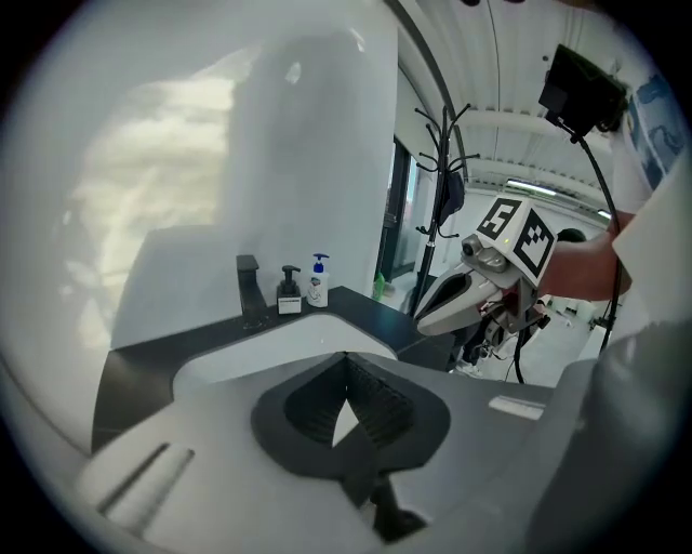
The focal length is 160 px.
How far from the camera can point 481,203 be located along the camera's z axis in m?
3.18

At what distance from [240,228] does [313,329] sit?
346mm

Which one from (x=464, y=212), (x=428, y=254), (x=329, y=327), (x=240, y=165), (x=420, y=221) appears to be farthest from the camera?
(x=464, y=212)

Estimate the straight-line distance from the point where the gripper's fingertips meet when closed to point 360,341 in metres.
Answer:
0.34

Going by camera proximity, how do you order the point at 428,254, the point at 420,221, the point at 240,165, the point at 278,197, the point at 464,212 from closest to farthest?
the point at 240,165
the point at 278,197
the point at 428,254
the point at 420,221
the point at 464,212

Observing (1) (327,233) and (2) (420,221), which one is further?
(2) (420,221)

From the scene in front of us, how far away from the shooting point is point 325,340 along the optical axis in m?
0.48

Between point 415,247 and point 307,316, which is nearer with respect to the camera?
point 307,316

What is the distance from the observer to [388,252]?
176.4 centimetres

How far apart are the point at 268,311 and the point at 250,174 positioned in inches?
14.91

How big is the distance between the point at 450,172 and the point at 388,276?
1289 millimetres

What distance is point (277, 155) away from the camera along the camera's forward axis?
358mm

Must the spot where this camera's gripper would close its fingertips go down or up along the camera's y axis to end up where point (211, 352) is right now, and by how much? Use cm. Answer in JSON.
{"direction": "down", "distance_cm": 11.7}

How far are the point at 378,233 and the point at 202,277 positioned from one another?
2.571 ft

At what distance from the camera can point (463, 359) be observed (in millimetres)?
1141

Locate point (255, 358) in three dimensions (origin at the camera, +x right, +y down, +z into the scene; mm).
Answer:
(-225, 204, 346)

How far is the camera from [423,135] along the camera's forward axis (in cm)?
141.0

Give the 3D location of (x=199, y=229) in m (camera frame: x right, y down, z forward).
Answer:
(-0.330, -0.103, 0.284)

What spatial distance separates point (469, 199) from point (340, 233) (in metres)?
4.55

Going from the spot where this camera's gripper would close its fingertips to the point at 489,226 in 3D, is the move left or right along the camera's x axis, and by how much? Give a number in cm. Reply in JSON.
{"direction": "right", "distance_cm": 15.7}

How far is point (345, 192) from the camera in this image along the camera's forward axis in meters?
0.59

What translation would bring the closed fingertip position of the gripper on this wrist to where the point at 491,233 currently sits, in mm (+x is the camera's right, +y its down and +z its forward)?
(152, -101, 34)

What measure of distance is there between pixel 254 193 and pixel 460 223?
4.49m

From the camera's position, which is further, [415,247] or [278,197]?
[415,247]

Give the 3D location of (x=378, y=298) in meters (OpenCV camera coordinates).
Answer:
(0.265, 0.186, 1.340)

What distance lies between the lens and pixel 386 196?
812 millimetres

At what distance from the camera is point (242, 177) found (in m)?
0.32
